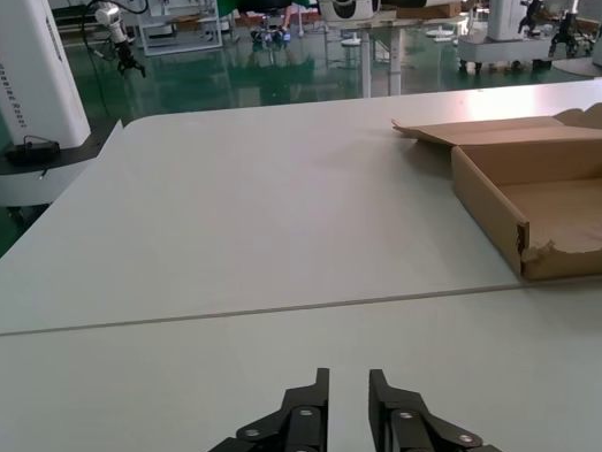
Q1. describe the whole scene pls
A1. A large white table with a seam running across it fills most of the view, with an open brown cardboard box at the right edge and black gripper fingers at the bottom. Behind it is a room with a glossy green floor, some white equipment with black robot grippers, and a metal rack. A tall white machine body stands at the left edge.

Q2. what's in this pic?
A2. A black two-finger gripper over a mostly bare white table, with an open cardboard box on the right and a workshop-like room behind.

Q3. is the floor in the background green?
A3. Yes, the floor behind the table is a shiny green.

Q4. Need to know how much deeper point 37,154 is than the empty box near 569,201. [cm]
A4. about 153.8 centimeters

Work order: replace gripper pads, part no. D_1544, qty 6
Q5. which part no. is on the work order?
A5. The part number is D_1544.

